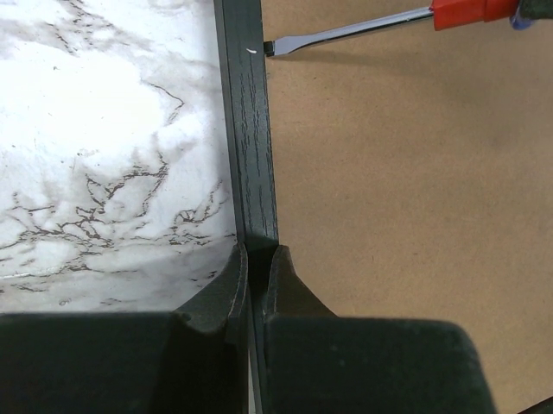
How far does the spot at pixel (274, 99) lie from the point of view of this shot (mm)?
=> About 144 mm
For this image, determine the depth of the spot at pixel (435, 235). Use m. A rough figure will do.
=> About 0.19 m
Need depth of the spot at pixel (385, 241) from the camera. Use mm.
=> About 176 mm
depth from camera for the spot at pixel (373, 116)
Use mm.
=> About 162 mm
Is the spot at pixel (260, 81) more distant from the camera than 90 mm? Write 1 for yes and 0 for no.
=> 1
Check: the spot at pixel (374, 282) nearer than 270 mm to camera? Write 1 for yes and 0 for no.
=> 1
